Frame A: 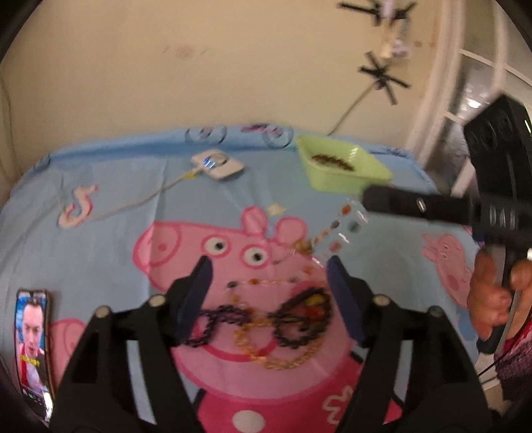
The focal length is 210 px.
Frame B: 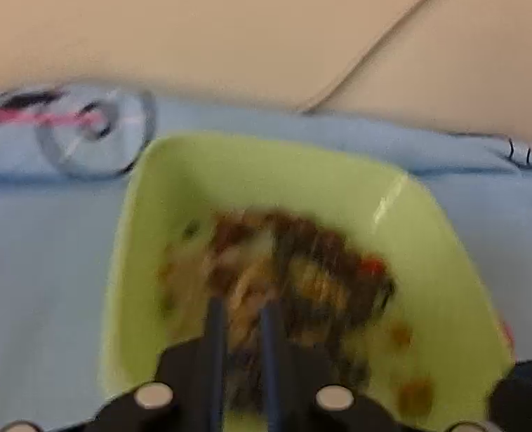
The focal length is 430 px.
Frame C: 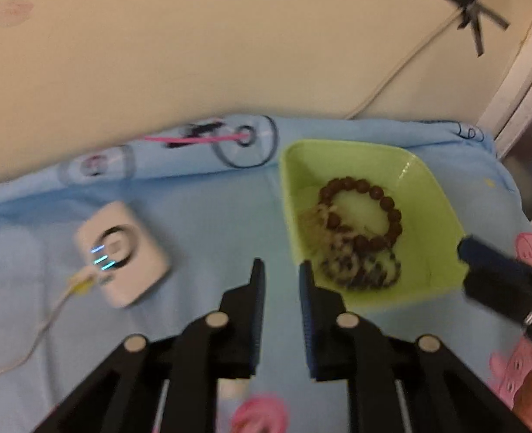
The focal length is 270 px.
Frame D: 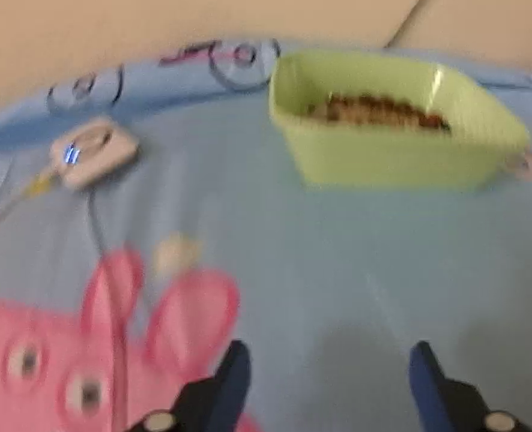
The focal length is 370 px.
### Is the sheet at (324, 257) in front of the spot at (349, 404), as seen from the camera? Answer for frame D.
No.

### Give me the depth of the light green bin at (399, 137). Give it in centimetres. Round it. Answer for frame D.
19 cm.

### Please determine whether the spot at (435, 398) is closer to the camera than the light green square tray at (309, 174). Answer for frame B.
Yes.

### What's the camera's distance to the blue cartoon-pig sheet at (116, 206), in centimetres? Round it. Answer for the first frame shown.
24 cm.

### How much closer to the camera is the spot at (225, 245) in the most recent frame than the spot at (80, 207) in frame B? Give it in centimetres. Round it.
3 cm.

